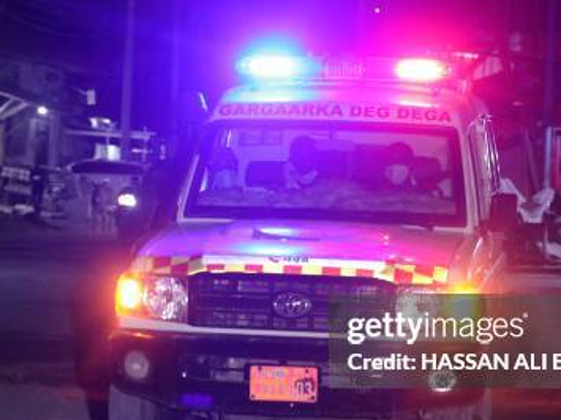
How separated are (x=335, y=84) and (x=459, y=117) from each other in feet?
3.08

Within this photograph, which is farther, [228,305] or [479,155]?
[479,155]

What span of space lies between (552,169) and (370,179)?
70.9 ft

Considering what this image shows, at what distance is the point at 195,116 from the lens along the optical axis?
11.4 m

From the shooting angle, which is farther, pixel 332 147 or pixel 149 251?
pixel 332 147

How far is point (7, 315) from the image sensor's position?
1554 centimetres

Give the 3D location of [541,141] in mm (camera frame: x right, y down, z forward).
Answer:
(5397, -1422, 28708)

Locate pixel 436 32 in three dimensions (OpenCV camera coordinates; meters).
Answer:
(4.78, -5.43, 42.34)

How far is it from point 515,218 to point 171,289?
2.31 metres

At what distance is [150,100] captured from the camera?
66639 mm

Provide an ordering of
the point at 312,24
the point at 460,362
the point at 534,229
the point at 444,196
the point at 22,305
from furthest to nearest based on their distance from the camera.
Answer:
the point at 312,24
the point at 534,229
the point at 22,305
the point at 444,196
the point at 460,362

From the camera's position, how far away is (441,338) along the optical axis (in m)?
7.04

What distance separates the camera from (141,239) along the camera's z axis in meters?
8.10

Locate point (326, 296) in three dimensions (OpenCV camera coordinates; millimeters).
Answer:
(239, 450, 7198)

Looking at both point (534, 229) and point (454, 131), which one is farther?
point (534, 229)

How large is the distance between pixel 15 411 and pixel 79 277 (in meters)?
11.0

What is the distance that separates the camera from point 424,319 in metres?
7.09

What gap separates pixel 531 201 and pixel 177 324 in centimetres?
1845

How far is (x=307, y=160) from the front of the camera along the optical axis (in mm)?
9227

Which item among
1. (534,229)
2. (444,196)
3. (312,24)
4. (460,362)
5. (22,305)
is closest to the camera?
(460,362)

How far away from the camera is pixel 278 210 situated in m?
8.64

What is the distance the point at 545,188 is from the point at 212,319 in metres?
19.6

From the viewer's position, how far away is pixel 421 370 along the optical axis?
6990 millimetres
